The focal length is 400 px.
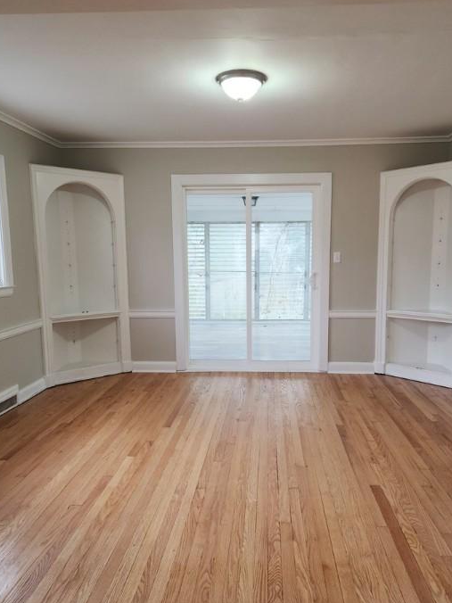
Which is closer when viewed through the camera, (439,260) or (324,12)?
(324,12)

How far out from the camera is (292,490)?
7.56 ft

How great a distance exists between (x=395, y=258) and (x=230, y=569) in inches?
143

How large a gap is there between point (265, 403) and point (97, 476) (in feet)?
5.45

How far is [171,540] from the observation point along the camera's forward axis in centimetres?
191

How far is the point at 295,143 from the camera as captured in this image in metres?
4.36

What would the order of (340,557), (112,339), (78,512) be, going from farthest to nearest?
(112,339), (78,512), (340,557)

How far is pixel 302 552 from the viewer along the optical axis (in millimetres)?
1815

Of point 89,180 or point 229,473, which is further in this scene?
point 89,180

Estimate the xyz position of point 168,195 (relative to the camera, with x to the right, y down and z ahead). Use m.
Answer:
(-0.63, -1.16, 4.52)

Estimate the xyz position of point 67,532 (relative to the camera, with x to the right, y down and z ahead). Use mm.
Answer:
(-782, 1138, 1975)

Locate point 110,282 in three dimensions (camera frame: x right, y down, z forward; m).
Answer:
(-1.31, -0.22, 4.65)

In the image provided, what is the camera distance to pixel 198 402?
3.73m

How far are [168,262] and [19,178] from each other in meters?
1.64

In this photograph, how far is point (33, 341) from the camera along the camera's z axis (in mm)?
3952

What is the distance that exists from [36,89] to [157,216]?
177cm

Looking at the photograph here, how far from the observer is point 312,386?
4.12m

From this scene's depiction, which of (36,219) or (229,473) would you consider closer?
(229,473)

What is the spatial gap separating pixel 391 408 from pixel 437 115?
2.59 meters

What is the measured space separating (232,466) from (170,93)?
2.69 meters

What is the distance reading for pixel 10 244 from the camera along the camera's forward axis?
11.9ft

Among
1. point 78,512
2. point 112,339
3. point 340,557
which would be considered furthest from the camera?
point 112,339

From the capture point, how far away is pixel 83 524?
203cm
